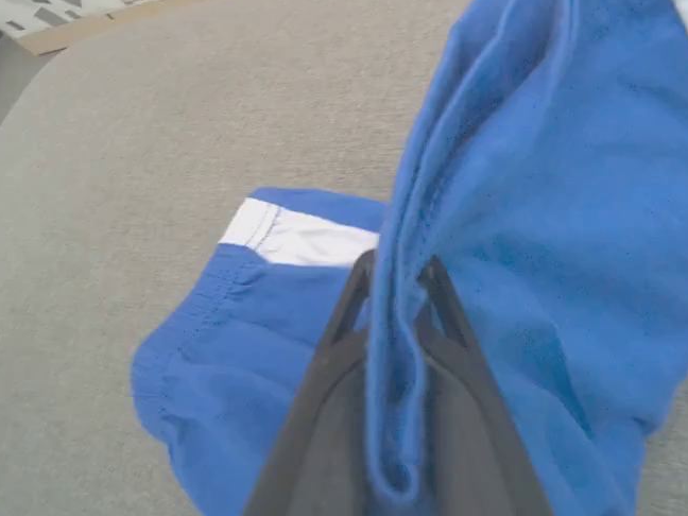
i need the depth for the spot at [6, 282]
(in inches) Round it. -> Approx. 16 in.
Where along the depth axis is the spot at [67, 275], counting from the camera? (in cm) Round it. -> Approx. 38 cm.
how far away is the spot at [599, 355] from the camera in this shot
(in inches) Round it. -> Approx. 5 in.
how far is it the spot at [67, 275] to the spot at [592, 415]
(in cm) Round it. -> Approx. 35 cm.
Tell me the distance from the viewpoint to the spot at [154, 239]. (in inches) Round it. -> Approx. 13 in.
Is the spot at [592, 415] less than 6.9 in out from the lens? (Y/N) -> Y.
